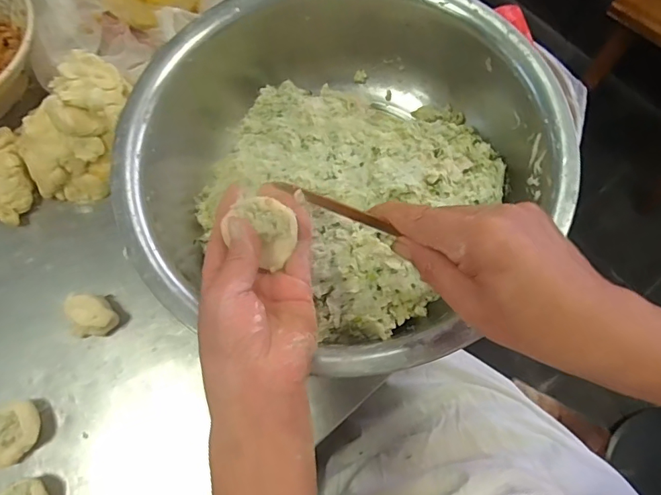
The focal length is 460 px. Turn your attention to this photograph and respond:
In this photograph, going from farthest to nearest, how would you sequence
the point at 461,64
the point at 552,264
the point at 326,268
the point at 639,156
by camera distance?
the point at 639,156 → the point at 461,64 → the point at 326,268 → the point at 552,264

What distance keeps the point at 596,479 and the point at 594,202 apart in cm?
119.4

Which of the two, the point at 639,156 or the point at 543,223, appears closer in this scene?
the point at 543,223

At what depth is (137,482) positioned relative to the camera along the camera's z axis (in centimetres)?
41.7

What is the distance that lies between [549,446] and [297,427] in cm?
28.5

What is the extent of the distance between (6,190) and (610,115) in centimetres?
148.8

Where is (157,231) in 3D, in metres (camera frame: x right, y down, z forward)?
(-0.146, -0.014, 0.396)

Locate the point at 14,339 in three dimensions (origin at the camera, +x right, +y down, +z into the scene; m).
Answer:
(-0.308, 0.090, 0.461)

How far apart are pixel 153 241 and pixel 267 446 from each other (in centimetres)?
19.9

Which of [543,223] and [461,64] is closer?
[543,223]

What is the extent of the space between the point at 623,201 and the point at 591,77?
0.39m

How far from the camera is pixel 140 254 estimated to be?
37.2 centimetres

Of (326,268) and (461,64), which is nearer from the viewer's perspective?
(326,268)

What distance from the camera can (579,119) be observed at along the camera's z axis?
2.941 ft

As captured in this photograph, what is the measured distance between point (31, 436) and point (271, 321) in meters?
0.28

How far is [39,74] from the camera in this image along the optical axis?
20.49 inches

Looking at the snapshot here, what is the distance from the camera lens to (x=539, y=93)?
0.41 meters

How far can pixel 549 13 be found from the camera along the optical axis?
1490 mm

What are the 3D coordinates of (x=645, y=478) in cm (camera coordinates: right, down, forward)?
(72.4, 53.1, 102.6)

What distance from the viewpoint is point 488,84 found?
45.4 cm

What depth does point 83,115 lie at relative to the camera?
1.530 ft

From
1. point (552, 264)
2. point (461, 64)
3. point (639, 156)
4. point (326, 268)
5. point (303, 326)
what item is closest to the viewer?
point (552, 264)

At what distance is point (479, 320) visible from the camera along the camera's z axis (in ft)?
0.85
